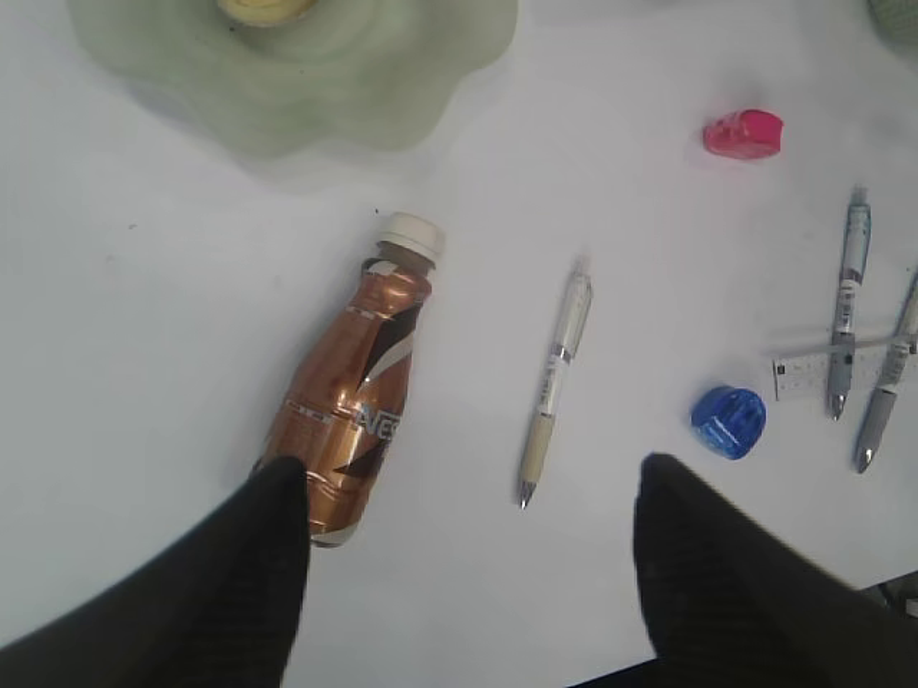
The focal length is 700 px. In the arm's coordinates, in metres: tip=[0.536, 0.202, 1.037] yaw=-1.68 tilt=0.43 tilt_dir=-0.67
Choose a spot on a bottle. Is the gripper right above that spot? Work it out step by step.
Bottle: at (339, 416)
Spot straight below the gripper: (356, 385)
Gap right in the picture ≈ -0.008 m
Gap up in the picture ≈ -0.014 m
Picture right, in the arm's axes = (cos(yaw), sin(yaw)) = (cos(-1.68), sin(-1.68)) = (-0.109, -0.994)
Picture up, in the arm's axes = (-sin(yaw), cos(yaw)) = (0.994, -0.109)
Move = gap right · picture right + gap up · picture up = -0.008 · (-0.109, -0.994) + (-0.014) · (0.994, -0.109) = (-0.013, 0.009) m
Goal = tip + move = (0.536, 0.202) + (-0.013, 0.009) = (0.523, 0.211) m
Length of the move = √((-0.013)² + 0.009²) = 0.016 m
Lined up (within 0.02 m)? 0.016 < 0.02, so yes
